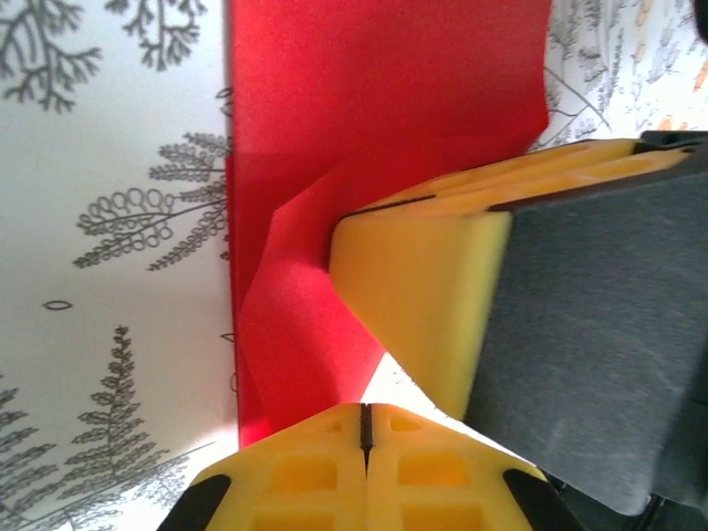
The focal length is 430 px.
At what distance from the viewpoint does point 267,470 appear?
6.6 cm

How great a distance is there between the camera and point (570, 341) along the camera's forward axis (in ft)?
0.206

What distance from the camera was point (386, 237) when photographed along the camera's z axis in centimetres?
7.6

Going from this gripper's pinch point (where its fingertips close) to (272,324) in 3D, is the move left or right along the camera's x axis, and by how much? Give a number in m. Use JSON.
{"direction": "left", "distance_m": 0.020}

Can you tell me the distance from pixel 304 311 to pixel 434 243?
0.127 feet

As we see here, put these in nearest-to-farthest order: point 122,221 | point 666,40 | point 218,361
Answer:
point 122,221, point 218,361, point 666,40

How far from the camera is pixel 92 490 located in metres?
0.077

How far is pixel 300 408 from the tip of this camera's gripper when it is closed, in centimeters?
2.0

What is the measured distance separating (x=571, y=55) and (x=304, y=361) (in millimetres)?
124

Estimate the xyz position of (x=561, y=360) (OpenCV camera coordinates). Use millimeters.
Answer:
(30, 14, 64)

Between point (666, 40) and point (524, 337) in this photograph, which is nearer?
point (524, 337)

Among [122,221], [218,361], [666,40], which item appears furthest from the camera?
[666,40]

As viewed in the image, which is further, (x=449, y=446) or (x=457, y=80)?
(x=457, y=80)

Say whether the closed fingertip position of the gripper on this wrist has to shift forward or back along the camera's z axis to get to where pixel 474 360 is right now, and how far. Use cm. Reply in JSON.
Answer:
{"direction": "back", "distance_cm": 2.7}

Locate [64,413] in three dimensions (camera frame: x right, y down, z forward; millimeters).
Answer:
(-47, 23, 68)

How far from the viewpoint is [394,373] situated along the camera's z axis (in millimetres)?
134

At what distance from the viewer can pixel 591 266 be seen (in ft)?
0.195

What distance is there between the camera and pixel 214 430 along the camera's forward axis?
9.1 cm

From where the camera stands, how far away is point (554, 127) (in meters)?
0.145

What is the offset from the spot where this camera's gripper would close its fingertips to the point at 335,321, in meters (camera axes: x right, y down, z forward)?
(-0.007, -0.021, 0.010)

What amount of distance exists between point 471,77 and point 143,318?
0.296ft

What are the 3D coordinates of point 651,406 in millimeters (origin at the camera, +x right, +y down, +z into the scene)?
(44, 21, 65)

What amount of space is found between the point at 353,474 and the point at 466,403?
21 millimetres

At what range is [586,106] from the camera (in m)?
0.157

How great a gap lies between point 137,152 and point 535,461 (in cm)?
7.7

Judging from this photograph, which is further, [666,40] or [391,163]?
[666,40]

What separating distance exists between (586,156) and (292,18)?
0.063 meters
